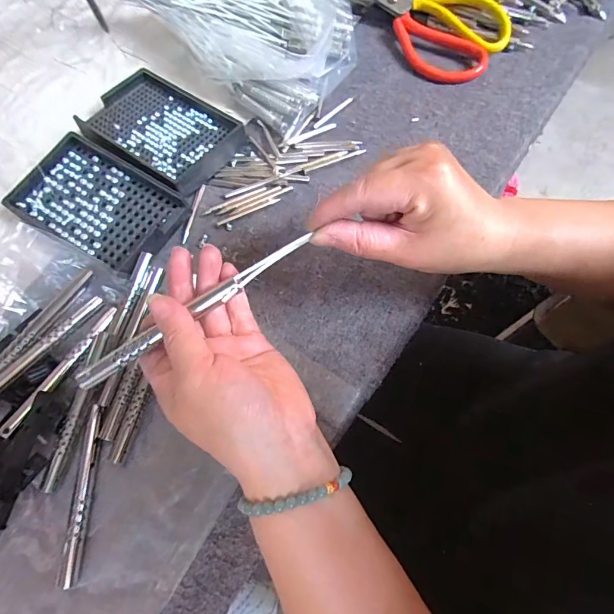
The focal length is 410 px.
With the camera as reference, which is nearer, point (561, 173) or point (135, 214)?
point (135, 214)

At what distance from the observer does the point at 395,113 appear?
0.40m

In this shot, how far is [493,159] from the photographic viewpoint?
37.7cm

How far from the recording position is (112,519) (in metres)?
0.27

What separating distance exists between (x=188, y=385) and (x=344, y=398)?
130mm

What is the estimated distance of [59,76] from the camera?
438mm

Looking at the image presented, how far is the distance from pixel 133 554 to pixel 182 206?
25.6 cm

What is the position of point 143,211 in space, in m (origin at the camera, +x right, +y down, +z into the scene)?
(-0.139, -0.081, 0.344)

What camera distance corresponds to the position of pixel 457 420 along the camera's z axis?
47.0 centimetres

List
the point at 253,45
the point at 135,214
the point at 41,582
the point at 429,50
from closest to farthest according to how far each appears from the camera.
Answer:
the point at 41,582, the point at 135,214, the point at 253,45, the point at 429,50

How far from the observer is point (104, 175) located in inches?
14.16

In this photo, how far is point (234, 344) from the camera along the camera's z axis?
245mm

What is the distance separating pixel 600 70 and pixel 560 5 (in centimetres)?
116.9

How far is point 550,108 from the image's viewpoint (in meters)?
0.41

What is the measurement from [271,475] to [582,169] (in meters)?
1.32

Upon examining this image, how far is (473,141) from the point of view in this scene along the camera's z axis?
0.38 m

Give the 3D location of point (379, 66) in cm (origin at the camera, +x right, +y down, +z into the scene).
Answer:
(7.7, -25.4, 42.9)

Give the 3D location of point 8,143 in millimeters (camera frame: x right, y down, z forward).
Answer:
(-296, -162, 402)

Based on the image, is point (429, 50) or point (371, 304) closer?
point (371, 304)

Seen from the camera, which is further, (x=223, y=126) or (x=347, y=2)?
(x=347, y=2)

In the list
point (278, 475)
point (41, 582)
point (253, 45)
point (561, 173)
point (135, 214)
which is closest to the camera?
point (278, 475)

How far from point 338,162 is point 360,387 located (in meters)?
0.21

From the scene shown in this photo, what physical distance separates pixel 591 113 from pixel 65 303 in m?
1.49
